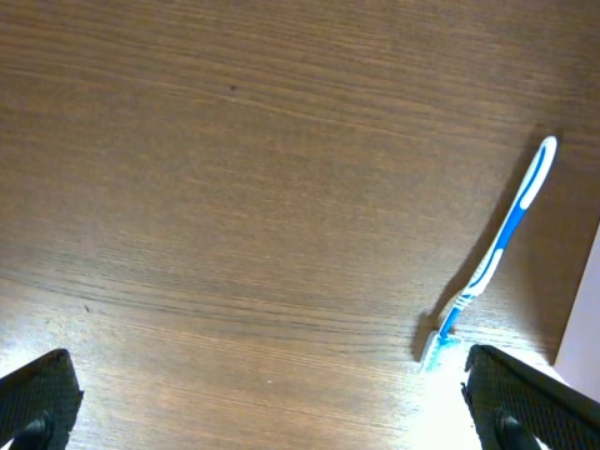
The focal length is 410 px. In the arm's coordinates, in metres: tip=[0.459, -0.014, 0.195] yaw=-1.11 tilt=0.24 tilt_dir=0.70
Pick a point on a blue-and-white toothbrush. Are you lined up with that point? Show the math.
Blue-and-white toothbrush: pixel (443, 339)
Going straight down, the gripper lands at: (292, 212)
Offset right in the picture ≈ 0.113 m
Offset up in the picture ≈ -0.093 m
Picture right, in the arm's axes = (cos(yaw), sin(yaw)) = (cos(-1.11), sin(-1.11)) = (0.445, -0.896)
Picture up, in the arm's axes = (-sin(yaw), cos(yaw)) = (0.896, 0.445)
Move = offset right × picture right + offset up × picture up = 0.113 × (0.445, -0.896) + (-0.093) × (0.896, 0.445) = (-0.033, -0.143) m
New position = tip + move = (0.459, -0.014) + (-0.033, -0.143) = (0.426, -0.157) m
Distance to move = √((-0.033)² + (-0.143)²) = 0.147 m
Lined up (within 0.02 m)? 0.147 ≥ 0.02, so no
